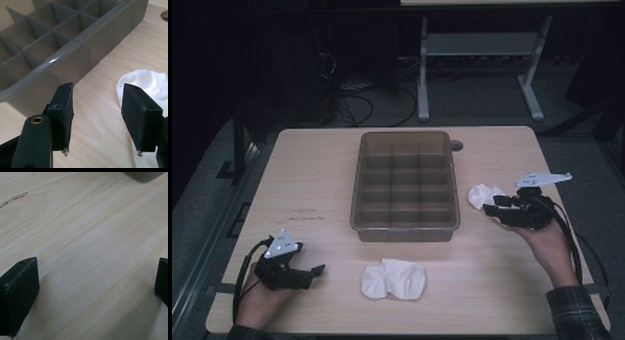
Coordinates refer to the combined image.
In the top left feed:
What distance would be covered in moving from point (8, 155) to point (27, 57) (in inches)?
6.76

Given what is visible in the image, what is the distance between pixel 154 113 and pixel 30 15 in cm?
27.6

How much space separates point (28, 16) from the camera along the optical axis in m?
0.263

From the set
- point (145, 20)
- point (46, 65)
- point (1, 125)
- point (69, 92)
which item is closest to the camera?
point (69, 92)

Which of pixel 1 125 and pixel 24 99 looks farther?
pixel 1 125

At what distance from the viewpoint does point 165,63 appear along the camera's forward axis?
0.233 metres

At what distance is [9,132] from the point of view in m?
0.198

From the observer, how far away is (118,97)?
0.205m

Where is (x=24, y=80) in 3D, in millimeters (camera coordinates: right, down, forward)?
(-56, -3, 141)

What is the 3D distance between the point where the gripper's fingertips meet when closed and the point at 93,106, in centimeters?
9.6

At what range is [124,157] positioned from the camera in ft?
0.543

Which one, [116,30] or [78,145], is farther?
[116,30]

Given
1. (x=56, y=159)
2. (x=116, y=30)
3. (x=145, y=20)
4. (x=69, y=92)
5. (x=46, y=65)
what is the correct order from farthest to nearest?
(x=145, y=20) → (x=116, y=30) → (x=56, y=159) → (x=46, y=65) → (x=69, y=92)

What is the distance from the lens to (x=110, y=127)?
187mm

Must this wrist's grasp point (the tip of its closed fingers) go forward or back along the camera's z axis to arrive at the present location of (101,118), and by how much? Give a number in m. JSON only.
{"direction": "forward", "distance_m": 0.083}

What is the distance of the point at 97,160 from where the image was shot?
16.7 centimetres

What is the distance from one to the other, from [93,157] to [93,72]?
122 millimetres

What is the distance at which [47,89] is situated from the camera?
0.592 feet

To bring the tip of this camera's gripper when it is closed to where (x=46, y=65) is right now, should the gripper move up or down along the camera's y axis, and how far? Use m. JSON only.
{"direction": "up", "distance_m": 0.025}

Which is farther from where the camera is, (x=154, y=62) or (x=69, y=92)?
(x=154, y=62)

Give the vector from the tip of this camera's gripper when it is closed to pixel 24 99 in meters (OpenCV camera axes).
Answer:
(-0.071, 0.010, 0.048)

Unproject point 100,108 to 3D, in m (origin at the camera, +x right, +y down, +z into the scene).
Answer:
(0.022, 0.033, 0.203)

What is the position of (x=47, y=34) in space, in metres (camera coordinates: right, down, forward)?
(-0.056, -0.075, 0.229)

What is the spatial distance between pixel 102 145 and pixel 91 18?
0.622 ft

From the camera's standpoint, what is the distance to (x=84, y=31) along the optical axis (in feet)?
0.564

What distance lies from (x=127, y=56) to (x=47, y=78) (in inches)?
5.73
